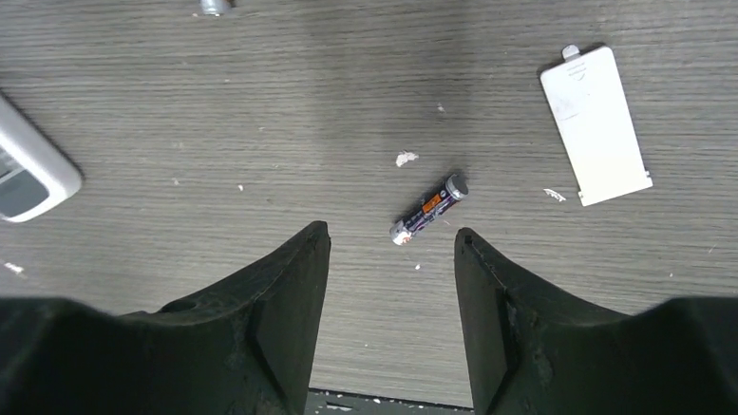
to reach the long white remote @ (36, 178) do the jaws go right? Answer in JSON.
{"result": false}
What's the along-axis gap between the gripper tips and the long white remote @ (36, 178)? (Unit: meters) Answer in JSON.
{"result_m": 0.044}
